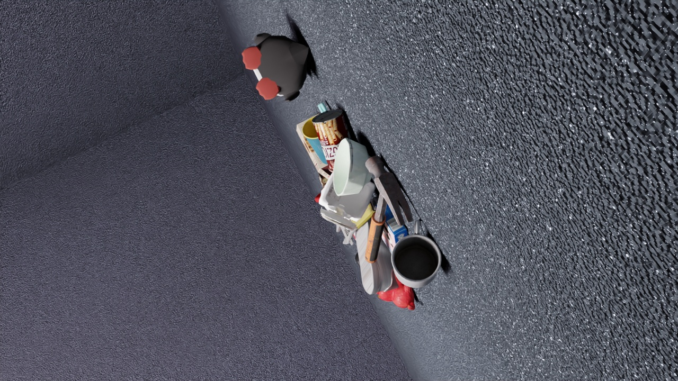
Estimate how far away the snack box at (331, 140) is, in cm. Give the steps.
Opposite edges: (314, 117), (333, 170)
True size parallel to the image plane ~ 12.2 cm
Size in the image = sqrt((333 - 314)**2 + (170 - 117)**2) = 56 px
Focal length ~ 490 px
Distance = focal length * true size / size in the image = 490 * 12.2 / 56 = 106.8 cm
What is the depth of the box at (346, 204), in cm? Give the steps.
Opposite edges: (369, 181), (352, 229)
True size parallel to the image plane ~ 11.1 cm
Size in the image = sqrt((369 - 352)**2 + (229 - 181)**2) = 51 px
Distance = focal length * true size / size in the image = 490 * 11.1 / 51 = 106.6 cm
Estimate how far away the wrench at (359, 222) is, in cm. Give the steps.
Opposite edges: (370, 203), (343, 243)
True size parallel to the image plane ~ 12.2 cm
Size in the image = sqrt((370 - 343)**2 + (243 - 203)**2) = 48 px
Distance = focal length * true size / size in the image = 490 * 12.2 / 48 = 124.5 cm
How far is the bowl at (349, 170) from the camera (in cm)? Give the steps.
Opposite edges: (347, 138), (347, 195)
True size parallel to the image plane ~ 11.6 cm
Size in the image = 195 - 138 = 57 px
Distance = focal length * true size / size in the image = 490 * 11.6 / 57 = 99.7 cm
